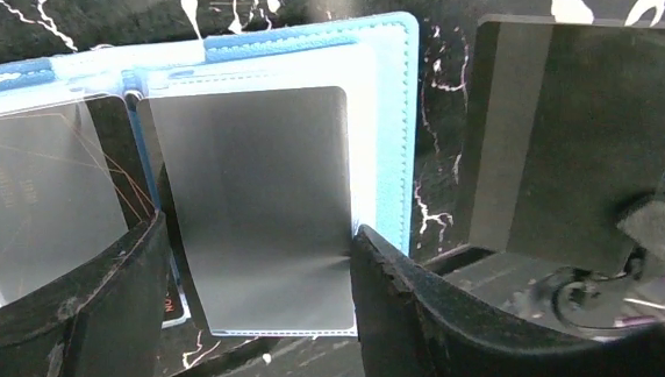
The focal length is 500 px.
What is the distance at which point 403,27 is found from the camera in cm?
13.6

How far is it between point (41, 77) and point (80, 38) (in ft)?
0.053

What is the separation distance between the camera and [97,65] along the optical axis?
0.133 m

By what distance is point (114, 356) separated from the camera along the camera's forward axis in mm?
88

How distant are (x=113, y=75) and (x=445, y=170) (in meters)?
0.149

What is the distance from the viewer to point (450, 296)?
0.303 ft

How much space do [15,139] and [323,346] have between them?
18.3 centimetres

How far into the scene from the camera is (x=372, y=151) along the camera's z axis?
5.59 inches

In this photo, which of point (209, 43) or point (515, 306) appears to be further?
point (515, 306)

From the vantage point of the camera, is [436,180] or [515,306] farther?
[515,306]

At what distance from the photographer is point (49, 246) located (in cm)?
14.7

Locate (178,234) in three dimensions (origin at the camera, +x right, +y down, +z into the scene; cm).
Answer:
(-4.5, 1.4, 14.4)

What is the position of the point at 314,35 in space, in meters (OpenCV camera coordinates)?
(-0.005, -0.040, 0.132)

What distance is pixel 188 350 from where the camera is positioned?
0.218 meters

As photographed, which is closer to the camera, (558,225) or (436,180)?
(558,225)

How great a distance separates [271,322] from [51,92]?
0.318 ft

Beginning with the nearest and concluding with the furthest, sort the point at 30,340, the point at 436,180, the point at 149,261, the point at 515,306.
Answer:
1. the point at 30,340
2. the point at 149,261
3. the point at 436,180
4. the point at 515,306

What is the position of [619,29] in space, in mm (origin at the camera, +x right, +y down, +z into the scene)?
(69, -39, 130)

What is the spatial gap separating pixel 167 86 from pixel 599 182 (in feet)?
0.410

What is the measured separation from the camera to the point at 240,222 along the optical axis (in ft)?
0.469

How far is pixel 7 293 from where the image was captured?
0.150m

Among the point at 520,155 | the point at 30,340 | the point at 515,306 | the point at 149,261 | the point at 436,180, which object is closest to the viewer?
the point at 30,340

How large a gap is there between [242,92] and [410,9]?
8.5 centimetres
